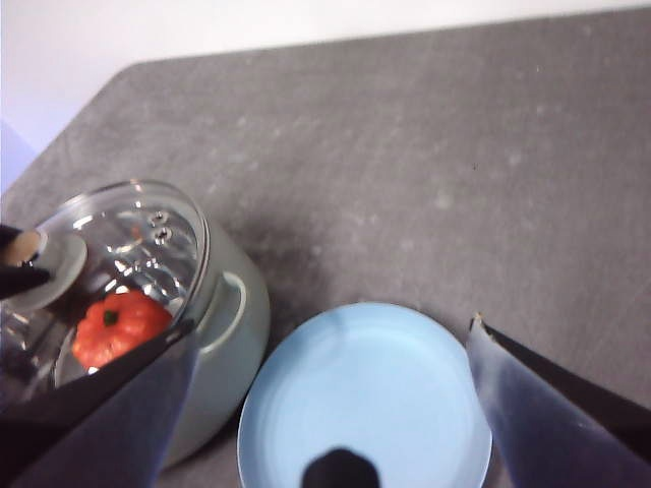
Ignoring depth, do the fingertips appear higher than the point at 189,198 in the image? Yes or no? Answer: no
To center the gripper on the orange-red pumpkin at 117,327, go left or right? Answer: left
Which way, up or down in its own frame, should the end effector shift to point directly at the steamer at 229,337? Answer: down
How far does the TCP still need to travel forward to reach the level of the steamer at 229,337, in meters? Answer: 0.158 meters
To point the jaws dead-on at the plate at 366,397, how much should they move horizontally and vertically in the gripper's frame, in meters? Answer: right 0.028 meters / down 0.186 meters
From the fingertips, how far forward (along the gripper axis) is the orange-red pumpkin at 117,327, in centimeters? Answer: 21.6 centimeters
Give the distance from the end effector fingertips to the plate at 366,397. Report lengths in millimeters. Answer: 271 millimeters
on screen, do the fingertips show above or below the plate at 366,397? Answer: above
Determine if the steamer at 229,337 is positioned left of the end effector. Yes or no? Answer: yes
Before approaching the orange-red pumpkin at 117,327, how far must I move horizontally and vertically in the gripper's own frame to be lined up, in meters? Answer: left 0.178 meters / down 0.132 meters
